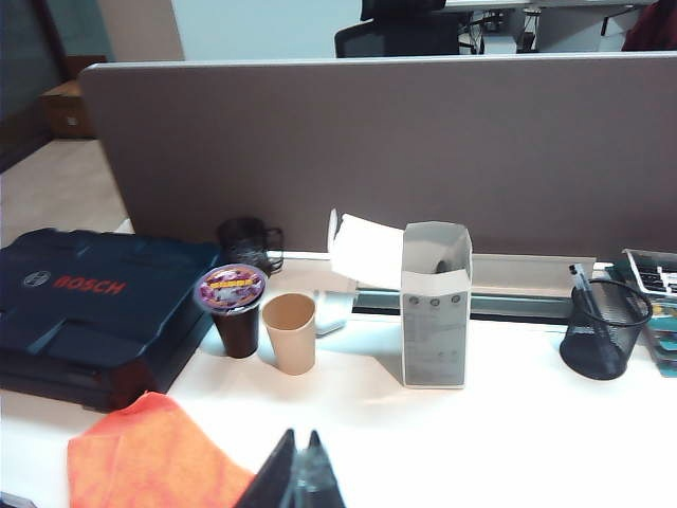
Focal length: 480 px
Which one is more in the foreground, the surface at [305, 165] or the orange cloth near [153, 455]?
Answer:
orange cloth near [153, 455]
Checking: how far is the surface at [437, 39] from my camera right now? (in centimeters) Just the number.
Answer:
129.5
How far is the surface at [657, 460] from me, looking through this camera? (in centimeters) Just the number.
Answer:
52.6
